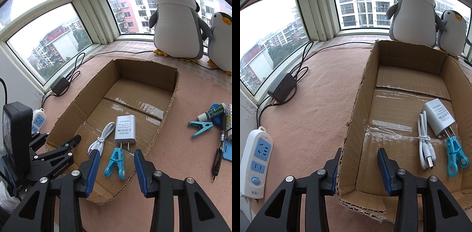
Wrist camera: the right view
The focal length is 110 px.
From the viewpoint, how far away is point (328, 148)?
14.6 cm

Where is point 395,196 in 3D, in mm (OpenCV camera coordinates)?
(45, 93, 96)

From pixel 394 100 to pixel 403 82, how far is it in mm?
52

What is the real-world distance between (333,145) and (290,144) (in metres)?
0.080

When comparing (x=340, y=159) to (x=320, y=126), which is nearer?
(x=340, y=159)

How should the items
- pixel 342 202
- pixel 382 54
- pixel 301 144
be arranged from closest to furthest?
1. pixel 342 202
2. pixel 301 144
3. pixel 382 54

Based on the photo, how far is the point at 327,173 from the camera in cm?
7.5

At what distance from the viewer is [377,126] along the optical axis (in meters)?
0.148

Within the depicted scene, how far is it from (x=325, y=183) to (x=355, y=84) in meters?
0.180

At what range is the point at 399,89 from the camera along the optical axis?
0.587ft

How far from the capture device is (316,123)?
0.562 feet

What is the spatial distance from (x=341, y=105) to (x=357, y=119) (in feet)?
0.274

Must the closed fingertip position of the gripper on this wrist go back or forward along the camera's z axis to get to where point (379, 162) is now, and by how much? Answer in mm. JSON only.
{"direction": "back", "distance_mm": 20}

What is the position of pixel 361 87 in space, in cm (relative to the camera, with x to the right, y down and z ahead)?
(0.6, -3.0, 11.2)

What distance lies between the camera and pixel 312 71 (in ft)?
0.876

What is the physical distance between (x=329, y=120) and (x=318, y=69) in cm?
17.4

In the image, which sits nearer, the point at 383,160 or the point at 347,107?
the point at 383,160

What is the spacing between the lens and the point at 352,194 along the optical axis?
8.1 cm

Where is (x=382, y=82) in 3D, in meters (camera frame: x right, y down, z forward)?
(0.049, -0.061, 0.191)

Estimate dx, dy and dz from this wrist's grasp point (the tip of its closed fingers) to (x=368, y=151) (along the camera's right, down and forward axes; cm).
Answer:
(0.9, 0.3, 0.2)

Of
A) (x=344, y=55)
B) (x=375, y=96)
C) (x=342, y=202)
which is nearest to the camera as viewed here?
(x=342, y=202)

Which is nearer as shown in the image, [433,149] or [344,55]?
[433,149]

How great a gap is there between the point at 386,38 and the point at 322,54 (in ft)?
0.855

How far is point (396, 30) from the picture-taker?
27.0 cm

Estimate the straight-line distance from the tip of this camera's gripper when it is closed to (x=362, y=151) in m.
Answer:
0.004

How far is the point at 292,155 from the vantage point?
0.146 meters

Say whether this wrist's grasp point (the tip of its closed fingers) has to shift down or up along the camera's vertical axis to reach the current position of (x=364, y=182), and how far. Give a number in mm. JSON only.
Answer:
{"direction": "down", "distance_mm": 35}
